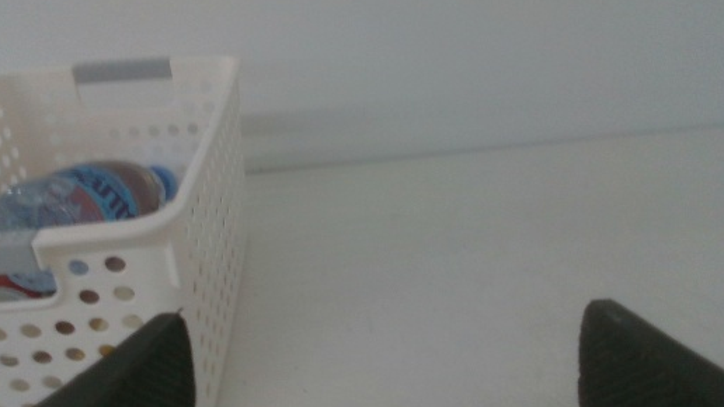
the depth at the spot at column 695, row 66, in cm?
~64.5cm.
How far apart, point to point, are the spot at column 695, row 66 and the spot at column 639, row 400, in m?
~0.646m.
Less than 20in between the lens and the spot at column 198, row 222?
Yep.
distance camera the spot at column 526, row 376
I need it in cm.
~37.0cm.
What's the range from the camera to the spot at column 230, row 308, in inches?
~16.5in.
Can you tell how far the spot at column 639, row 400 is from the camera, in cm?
~9.7cm.
